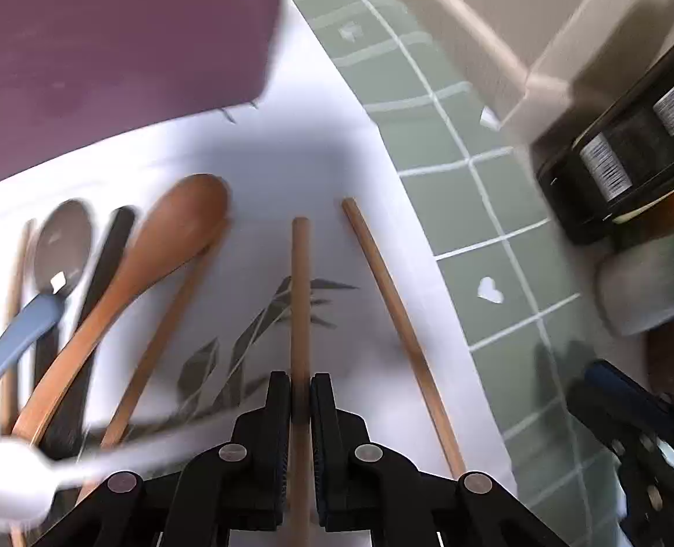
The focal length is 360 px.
Along the viewing direction, how far away is pixel (x=418, y=500)?
[1] 6.2 centimeters
[2] 3.5 centimeters
Answer:
1
If you stretched a string from pixel (x=562, y=515) straight to pixel (x=285, y=376), how long would it be?
[1] 9.1 centimeters
[2] 17.8 centimeters
Answer:
2
Verify: pixel (x=562, y=515) has smaller depth from the camera than pixel (x=285, y=376).
[1] No
[2] Yes
Answer:
1
